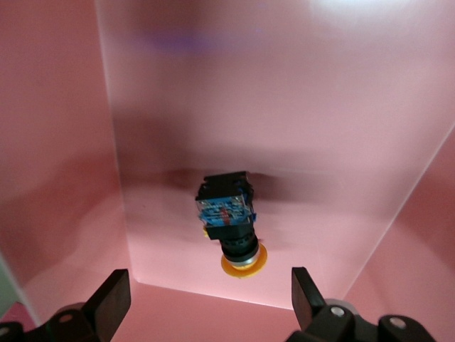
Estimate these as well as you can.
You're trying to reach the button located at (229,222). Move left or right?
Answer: right
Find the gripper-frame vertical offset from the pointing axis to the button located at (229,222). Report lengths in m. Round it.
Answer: 0.02 m up
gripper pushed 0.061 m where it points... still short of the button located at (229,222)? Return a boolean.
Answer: false
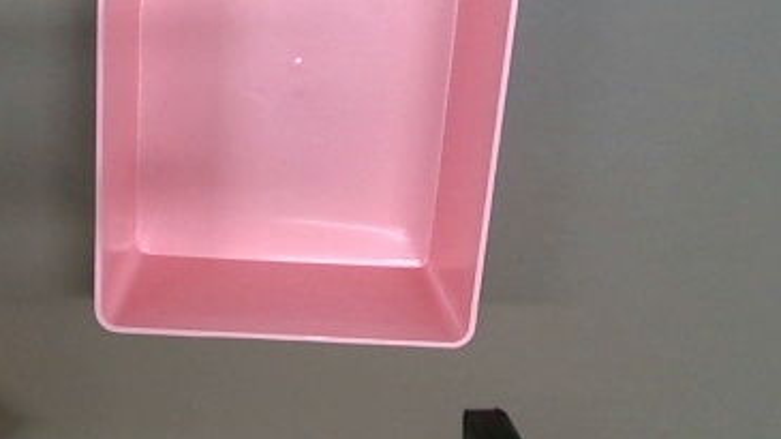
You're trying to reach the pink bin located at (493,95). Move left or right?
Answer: right
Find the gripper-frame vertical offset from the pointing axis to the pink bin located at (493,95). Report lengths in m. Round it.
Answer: 0.04 m up
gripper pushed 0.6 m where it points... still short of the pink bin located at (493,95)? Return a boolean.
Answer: false
